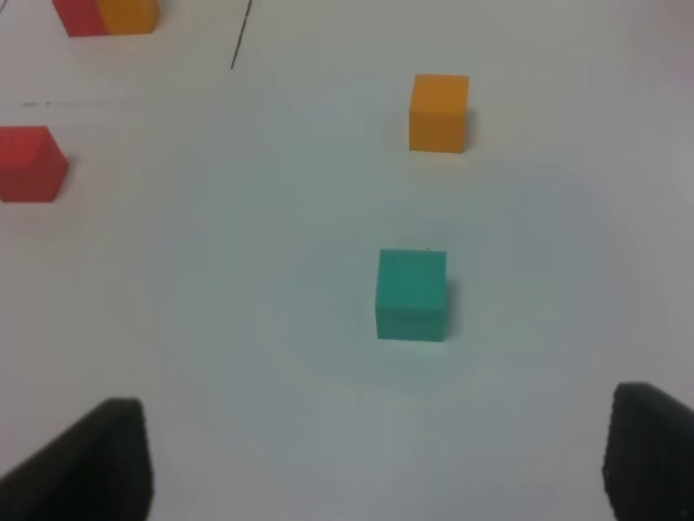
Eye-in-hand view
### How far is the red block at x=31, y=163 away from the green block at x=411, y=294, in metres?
0.295

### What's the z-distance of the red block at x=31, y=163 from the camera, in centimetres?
48.0

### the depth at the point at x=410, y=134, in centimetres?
49.5

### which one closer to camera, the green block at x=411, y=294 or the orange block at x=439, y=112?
green block

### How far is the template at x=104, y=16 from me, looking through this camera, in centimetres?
61.0

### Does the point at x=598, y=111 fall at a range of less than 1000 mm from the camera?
Yep.

